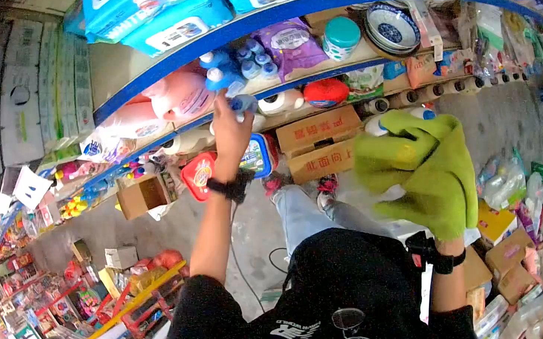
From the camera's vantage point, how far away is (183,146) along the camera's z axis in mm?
1031

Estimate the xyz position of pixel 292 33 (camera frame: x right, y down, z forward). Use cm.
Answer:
(6.9, -41.3, 59.9)

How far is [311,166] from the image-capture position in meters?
1.044

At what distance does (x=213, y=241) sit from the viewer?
39.2cm

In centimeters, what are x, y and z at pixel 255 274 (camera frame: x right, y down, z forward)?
(-10.4, 72.5, 145.3)

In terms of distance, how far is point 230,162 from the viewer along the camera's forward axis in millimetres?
406

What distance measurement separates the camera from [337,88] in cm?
91.3

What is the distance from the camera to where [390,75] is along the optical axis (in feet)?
3.164

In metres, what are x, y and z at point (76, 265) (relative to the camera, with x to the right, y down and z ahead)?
(-2.059, 0.962, 1.581)

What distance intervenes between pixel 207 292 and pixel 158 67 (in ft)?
1.398

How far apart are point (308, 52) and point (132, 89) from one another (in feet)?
1.663

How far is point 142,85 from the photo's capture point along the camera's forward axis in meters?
0.381

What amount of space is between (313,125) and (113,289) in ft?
6.398

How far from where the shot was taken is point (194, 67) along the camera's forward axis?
544mm

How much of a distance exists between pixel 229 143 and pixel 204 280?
250 mm

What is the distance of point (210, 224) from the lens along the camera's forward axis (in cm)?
39.5

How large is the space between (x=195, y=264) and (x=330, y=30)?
635 mm

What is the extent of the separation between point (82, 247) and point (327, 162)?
2.523 m
